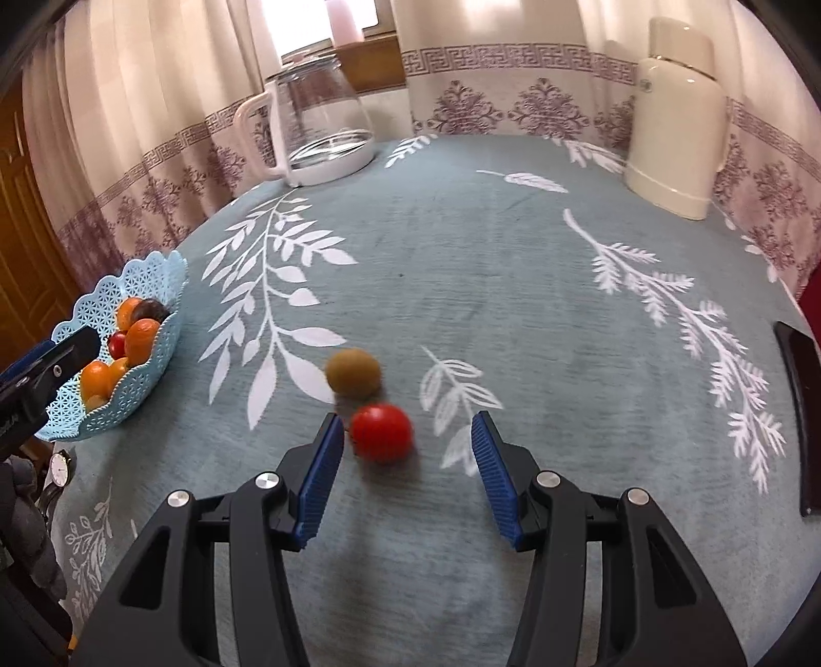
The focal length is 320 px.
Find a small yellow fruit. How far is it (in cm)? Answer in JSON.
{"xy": [352, 371], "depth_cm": 15.2}
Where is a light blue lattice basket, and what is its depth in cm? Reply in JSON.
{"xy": [158, 276], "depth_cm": 24.5}
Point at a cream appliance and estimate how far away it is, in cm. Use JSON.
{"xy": [317, 121], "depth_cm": 37.2}
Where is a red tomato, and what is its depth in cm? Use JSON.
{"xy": [380, 429], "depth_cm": 12.7}
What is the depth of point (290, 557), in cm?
10.7
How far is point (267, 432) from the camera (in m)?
0.156
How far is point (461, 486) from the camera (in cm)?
12.5
